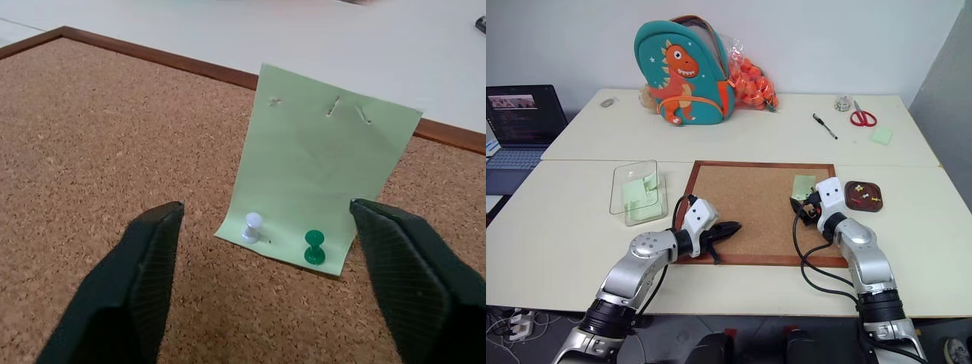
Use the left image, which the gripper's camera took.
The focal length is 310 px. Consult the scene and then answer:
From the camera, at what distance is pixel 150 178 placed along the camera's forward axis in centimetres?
14.9

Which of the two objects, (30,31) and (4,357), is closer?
(4,357)

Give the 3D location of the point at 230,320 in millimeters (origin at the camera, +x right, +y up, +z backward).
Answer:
(-4, -47, -102)

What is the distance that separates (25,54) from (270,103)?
261 mm

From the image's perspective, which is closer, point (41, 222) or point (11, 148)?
point (41, 222)

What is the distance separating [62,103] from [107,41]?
0.347 ft

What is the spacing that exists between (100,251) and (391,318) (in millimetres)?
103

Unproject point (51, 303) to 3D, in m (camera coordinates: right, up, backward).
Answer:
(-0.067, -0.043, -0.104)

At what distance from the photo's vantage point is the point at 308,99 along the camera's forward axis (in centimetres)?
10.2

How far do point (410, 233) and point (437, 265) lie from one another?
0.01 metres

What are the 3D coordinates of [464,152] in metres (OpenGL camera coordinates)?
(0.120, 0.016, -0.166)

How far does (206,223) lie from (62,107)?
0.14 m

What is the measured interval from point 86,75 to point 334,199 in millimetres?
208

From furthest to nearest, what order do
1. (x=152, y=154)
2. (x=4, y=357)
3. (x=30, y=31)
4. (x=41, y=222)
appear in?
(x=30, y=31) → (x=152, y=154) → (x=41, y=222) → (x=4, y=357)

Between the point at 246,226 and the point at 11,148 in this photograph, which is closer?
the point at 246,226

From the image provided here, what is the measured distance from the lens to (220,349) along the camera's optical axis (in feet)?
0.31

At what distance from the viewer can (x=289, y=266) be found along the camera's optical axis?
117 millimetres

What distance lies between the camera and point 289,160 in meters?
0.11

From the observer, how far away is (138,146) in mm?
167

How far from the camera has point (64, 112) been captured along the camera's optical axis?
0.19m

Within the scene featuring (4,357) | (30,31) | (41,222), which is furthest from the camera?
(30,31)

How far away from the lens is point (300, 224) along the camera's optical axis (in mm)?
126

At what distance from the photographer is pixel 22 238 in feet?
0.40
